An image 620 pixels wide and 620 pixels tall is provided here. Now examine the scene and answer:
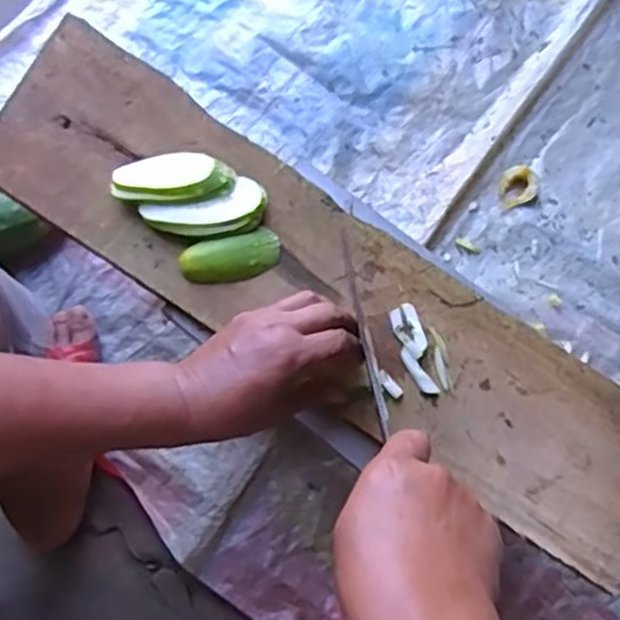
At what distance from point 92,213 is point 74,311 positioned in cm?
20.6

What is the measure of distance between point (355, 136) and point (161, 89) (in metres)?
0.287

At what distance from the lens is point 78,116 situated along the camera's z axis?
606mm

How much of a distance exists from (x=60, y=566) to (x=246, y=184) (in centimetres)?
43.3

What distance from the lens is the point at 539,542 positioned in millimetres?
499

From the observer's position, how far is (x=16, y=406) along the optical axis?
0.377 meters

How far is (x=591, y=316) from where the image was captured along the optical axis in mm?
762

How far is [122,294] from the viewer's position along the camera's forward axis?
77.6 cm

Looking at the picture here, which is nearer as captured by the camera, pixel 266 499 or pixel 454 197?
pixel 266 499

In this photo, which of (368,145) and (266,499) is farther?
(368,145)

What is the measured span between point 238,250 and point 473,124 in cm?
41.2

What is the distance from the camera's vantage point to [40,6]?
865 millimetres

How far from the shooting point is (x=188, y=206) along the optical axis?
1.827ft

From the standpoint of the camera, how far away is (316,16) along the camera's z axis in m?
0.860

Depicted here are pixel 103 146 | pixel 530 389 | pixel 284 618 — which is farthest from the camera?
pixel 284 618

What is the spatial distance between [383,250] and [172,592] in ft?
1.332

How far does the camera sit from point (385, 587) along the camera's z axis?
0.301m

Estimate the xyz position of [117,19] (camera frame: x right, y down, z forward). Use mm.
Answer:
(-237, -358, 879)

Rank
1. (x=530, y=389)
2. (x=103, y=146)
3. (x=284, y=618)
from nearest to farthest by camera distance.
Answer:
(x=530, y=389), (x=103, y=146), (x=284, y=618)

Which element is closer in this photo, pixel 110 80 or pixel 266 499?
pixel 110 80

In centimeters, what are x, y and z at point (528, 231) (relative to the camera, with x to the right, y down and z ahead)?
(25.0, -8.9, 79.1)

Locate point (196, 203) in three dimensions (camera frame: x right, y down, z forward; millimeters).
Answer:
(-90, -84, 558)

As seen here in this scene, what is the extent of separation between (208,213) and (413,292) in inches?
6.86
